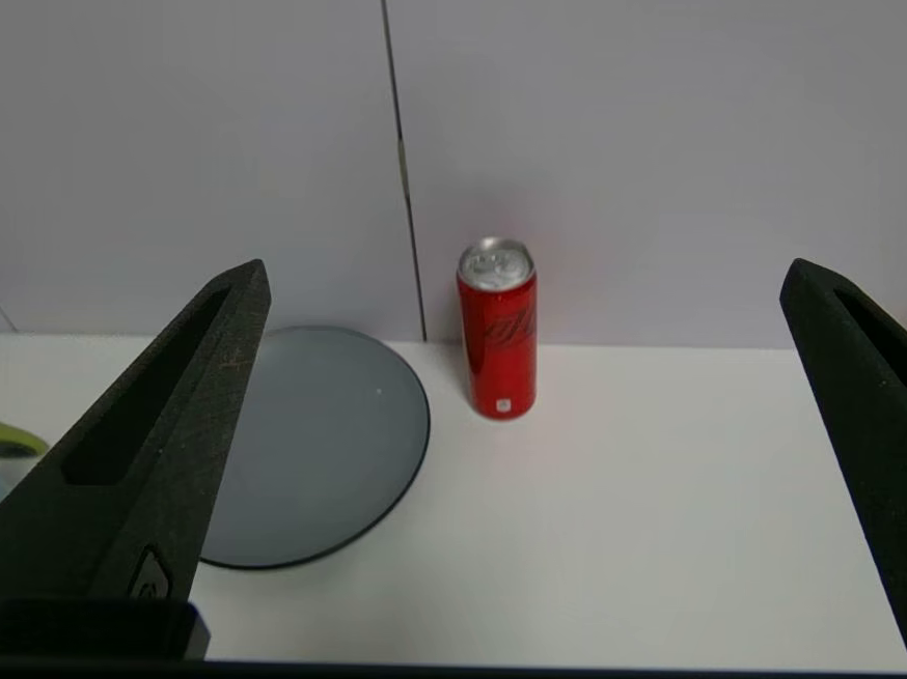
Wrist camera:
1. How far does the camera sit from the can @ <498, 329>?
The can @ <498, 329> sits about 482 mm away.
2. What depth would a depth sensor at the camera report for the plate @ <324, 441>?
Looks like 551 mm.
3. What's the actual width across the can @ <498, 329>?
Something like 55 mm.
